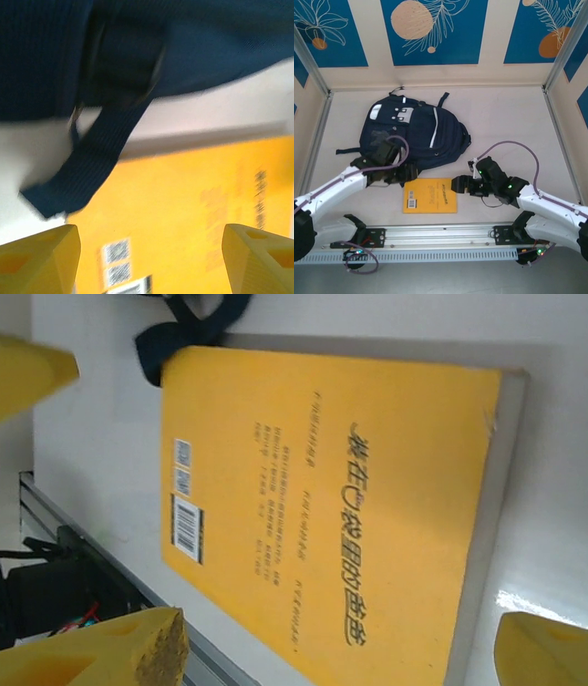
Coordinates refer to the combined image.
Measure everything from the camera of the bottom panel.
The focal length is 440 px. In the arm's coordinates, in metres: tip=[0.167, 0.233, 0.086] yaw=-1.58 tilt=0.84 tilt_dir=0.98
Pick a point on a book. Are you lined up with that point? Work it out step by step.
Book: pixel (338, 519)
Going straight down, the gripper lands at: (473, 572)
Error right in the picture ≈ -0.055 m
Error up in the picture ≈ 0.012 m
Picture right, in the arm's axes = (cos(yaw), sin(yaw)) = (cos(-1.58), sin(-1.58)) = (-0.009, -1.000)
Picture up, in the arm's axes = (-sin(yaw), cos(yaw)) = (1.000, -0.009)
Move = error right · picture right + error up · picture up = -0.055 · (-0.009, -1.000) + 0.012 · (1.000, -0.009) = (0.012, 0.055) m
Goal = tip + move = (0.167, 0.233) + (0.012, 0.055) = (0.179, 0.288) m
Distance to move = √(0.012² + 0.055²) = 0.056 m
Lined up (within 0.02 m)? 0.056 ≥ 0.02, so no
